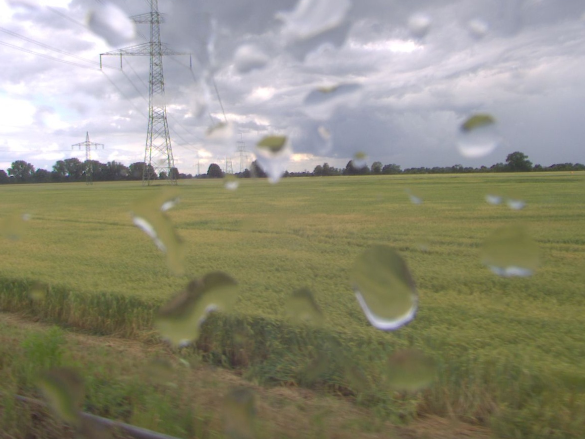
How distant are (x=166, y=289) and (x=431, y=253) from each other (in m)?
9.26

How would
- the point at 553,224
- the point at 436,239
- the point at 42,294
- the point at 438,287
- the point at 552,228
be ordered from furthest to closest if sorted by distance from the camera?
the point at 553,224 → the point at 552,228 → the point at 436,239 → the point at 438,287 → the point at 42,294

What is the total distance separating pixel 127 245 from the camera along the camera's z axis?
17.7 meters

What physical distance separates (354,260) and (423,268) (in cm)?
210

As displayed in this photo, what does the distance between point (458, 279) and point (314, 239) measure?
29.5ft

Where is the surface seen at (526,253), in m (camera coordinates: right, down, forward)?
(7.09, 0.99, 15.00)

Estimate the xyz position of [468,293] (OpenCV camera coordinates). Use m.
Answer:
(3.59, 1.45, 10.13)

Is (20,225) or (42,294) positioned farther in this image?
(20,225)

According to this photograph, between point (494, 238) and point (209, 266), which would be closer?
point (209, 266)

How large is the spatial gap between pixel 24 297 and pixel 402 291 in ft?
25.9

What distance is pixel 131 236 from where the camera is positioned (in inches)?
813

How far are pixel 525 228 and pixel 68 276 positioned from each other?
19.3 meters

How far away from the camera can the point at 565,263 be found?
44.1 ft

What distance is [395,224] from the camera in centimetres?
2398

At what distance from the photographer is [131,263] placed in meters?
13.5

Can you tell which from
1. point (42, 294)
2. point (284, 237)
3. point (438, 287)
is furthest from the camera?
point (284, 237)

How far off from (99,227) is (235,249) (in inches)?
516

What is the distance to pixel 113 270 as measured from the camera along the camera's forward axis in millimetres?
12118

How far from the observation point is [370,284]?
11.1m

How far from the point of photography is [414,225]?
2314 centimetres

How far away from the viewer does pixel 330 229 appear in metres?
23.1

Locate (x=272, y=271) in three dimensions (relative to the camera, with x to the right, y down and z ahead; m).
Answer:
(-0.53, 1.27, 12.56)

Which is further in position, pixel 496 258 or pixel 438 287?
pixel 496 258
